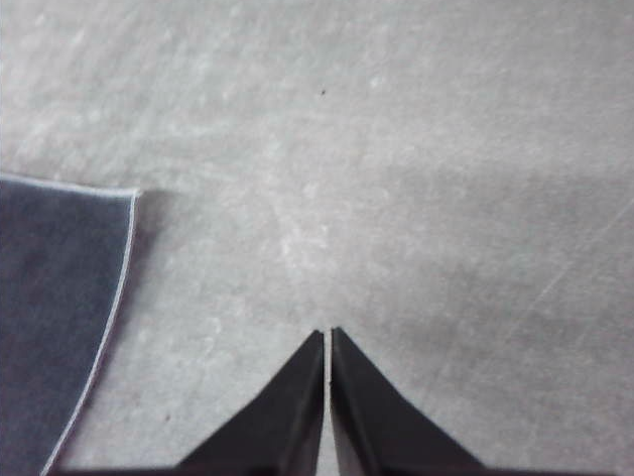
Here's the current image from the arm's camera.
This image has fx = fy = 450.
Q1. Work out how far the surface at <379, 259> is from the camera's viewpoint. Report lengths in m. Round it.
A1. It's 0.27m away.

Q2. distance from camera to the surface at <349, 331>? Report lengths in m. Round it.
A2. Its depth is about 0.26m.

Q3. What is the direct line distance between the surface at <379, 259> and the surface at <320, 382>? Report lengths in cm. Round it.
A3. About 18cm apart.

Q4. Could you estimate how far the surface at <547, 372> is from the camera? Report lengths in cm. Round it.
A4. 22cm, roughly.

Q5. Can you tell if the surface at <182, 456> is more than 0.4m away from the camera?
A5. No

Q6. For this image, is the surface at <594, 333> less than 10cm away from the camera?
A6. No

